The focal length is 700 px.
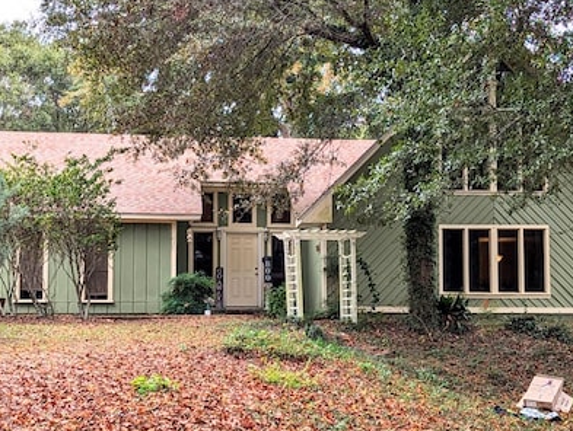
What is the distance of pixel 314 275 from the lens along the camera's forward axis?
584 inches

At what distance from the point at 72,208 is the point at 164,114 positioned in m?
3.69

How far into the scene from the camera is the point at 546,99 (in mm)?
7431

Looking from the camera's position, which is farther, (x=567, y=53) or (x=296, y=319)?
(x=296, y=319)

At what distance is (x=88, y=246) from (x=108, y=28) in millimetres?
5611

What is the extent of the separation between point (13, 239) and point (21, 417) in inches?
356

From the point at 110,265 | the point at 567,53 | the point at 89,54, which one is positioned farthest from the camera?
the point at 110,265

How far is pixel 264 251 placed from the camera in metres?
16.3

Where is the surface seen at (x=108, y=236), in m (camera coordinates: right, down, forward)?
(-3.45, 0.42, 13.81)

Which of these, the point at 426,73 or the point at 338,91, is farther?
the point at 338,91

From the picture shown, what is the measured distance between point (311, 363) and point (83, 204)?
7.00 meters

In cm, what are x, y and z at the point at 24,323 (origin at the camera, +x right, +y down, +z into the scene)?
(-458, 191, 1238)

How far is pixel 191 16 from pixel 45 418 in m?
6.13

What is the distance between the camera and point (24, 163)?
14525 millimetres

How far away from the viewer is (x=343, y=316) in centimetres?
1277

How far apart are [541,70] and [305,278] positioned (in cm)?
848

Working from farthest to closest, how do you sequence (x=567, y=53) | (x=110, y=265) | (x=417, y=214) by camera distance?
1. (x=110, y=265)
2. (x=417, y=214)
3. (x=567, y=53)

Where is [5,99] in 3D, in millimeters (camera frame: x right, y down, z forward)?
(-9517, -3902, 24517)

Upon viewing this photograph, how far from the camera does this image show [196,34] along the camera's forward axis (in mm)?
10123

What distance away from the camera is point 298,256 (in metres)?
13.2

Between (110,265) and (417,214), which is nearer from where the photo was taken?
(417,214)

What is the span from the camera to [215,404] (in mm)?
5767

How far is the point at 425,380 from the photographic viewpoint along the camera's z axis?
830 cm
